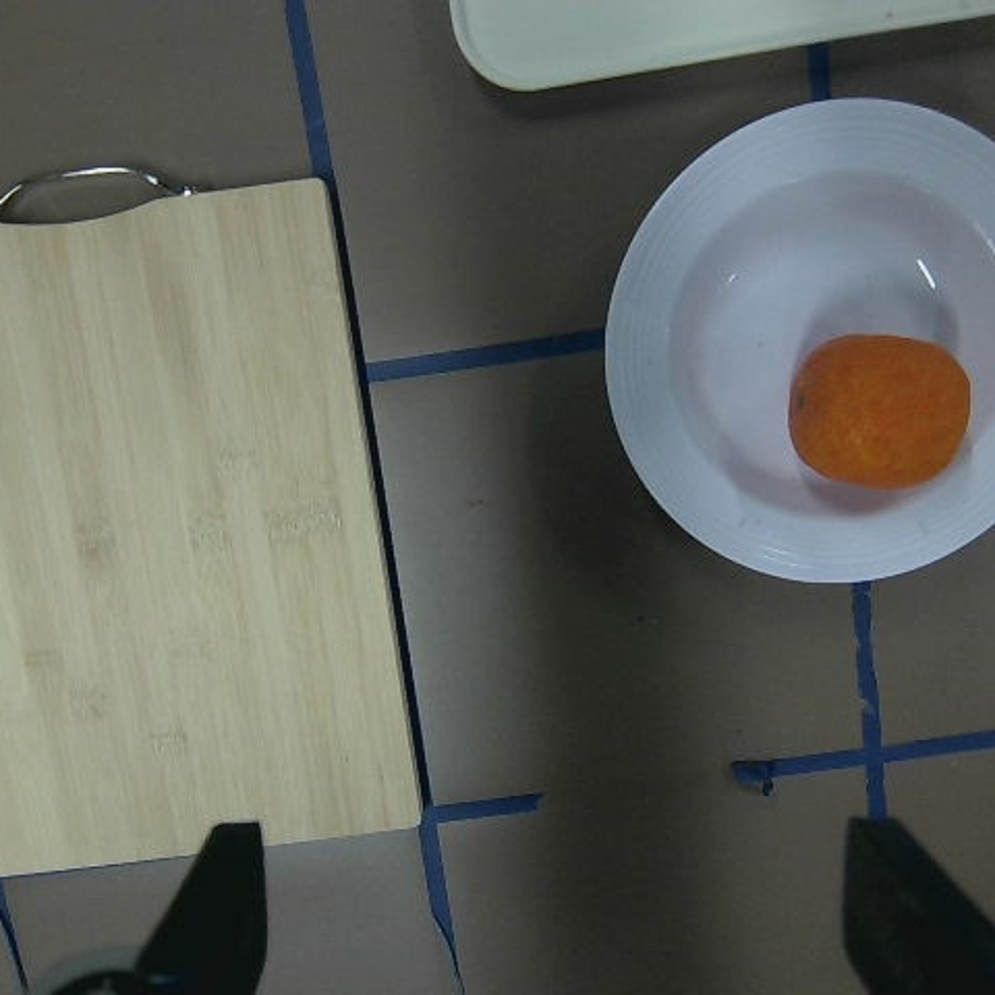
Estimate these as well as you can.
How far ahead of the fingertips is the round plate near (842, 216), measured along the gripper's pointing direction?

Looks like 31.5 cm.

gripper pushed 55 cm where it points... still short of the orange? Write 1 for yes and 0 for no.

0

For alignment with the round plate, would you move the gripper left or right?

I'm going with right.

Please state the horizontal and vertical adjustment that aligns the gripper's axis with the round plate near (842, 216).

The sideways and vertical offset from the gripper's axis to the round plate near (842, 216) is 16.0 cm to the right and 15.8 cm up.

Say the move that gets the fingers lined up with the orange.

Correction is 16.0 cm to the right and 7.0 cm up.

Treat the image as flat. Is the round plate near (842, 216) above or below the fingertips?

In the image, the round plate near (842, 216) is above the fingertips.

